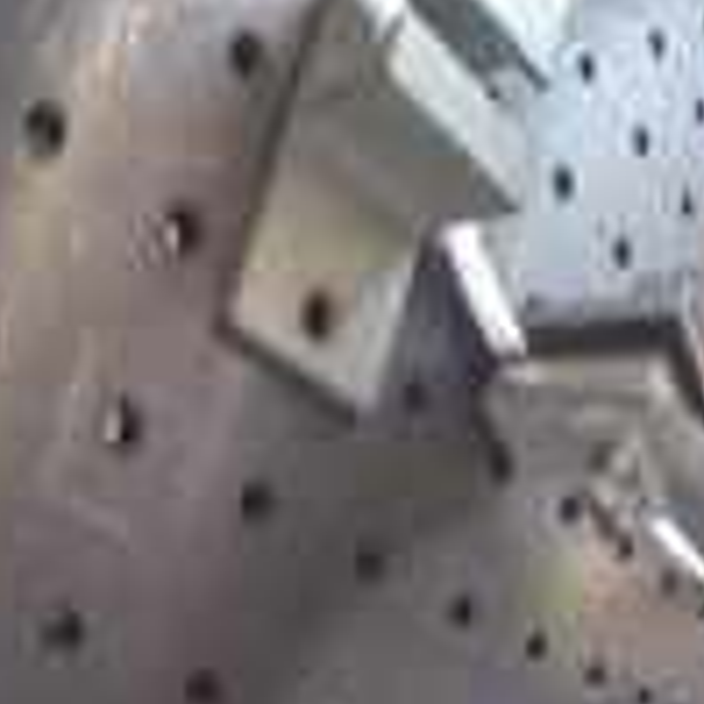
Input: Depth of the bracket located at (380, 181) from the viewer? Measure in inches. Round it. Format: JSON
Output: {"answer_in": 5}
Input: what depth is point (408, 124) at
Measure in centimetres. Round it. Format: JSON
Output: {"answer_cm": 11}
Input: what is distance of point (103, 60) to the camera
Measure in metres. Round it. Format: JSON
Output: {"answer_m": 0.11}
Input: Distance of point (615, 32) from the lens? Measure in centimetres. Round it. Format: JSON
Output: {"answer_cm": 18}
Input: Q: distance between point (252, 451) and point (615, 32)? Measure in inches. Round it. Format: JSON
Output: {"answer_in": 5}
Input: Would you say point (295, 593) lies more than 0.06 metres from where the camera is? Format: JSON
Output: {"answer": true}
